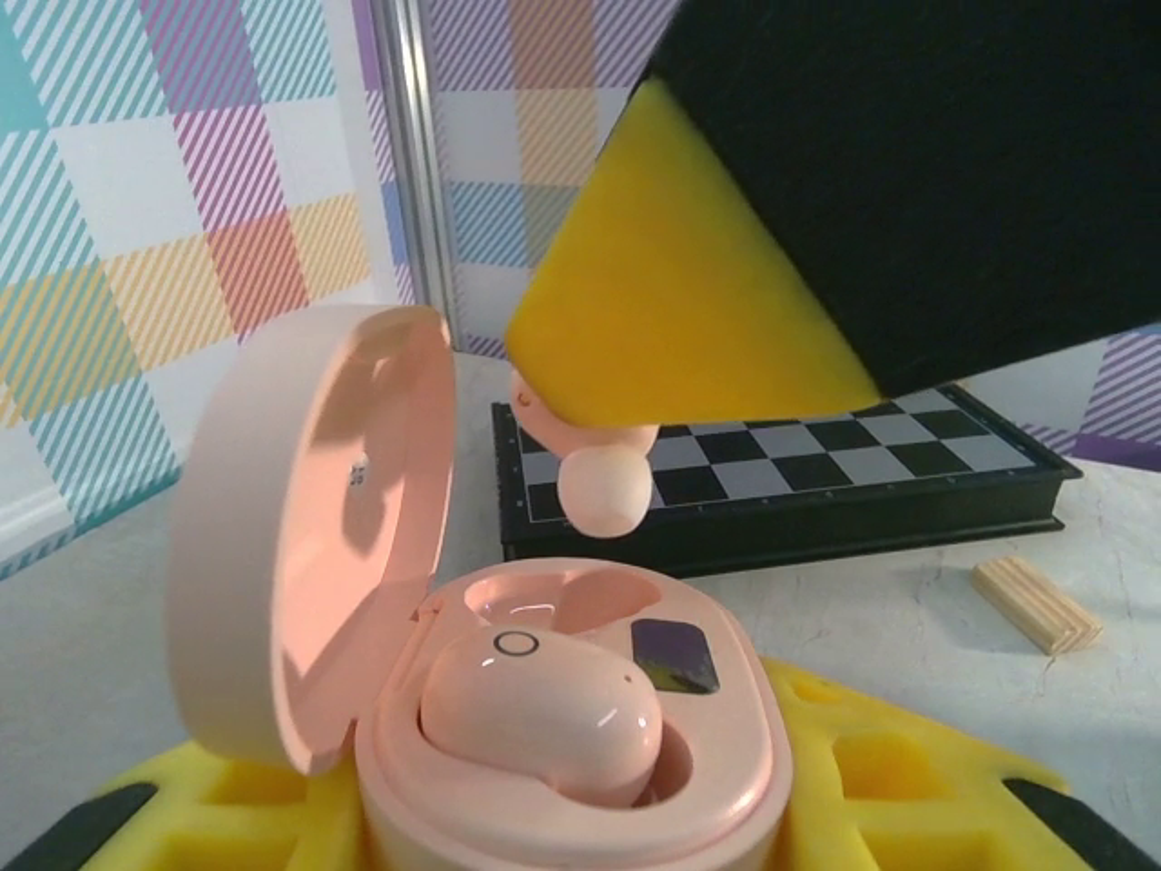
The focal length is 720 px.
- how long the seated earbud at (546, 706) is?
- 2.3 centimeters
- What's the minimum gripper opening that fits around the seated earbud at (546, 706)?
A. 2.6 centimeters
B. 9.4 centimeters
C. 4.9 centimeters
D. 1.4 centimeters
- D
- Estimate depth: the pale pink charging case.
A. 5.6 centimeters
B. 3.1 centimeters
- A
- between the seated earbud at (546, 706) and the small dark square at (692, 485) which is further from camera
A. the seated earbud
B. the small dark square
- B
